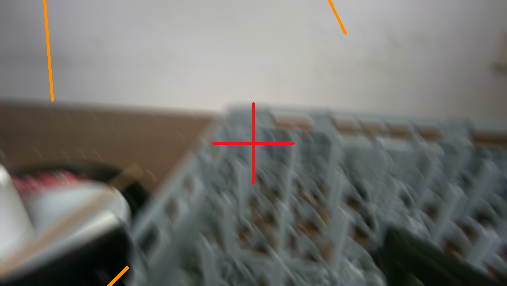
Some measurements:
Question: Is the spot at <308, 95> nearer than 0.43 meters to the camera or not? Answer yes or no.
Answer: No.

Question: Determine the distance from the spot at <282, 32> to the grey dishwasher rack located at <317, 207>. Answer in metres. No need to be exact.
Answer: 0.39 meters.

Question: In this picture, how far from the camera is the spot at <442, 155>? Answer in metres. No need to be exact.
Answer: 0.39 meters.

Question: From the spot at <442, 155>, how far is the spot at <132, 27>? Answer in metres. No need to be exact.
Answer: 0.69 meters.

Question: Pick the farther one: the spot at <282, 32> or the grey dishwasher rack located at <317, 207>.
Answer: The spot at <282, 32>.

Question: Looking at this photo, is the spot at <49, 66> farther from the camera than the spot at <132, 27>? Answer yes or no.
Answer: Yes.

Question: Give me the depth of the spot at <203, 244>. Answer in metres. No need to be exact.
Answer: 0.19 meters.

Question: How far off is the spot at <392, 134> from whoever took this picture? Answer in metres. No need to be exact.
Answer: 0.41 meters.

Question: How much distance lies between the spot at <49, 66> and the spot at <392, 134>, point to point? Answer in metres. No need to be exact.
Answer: 0.86 meters.

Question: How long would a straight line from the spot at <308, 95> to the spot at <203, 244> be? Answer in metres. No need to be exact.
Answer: 0.48 meters.

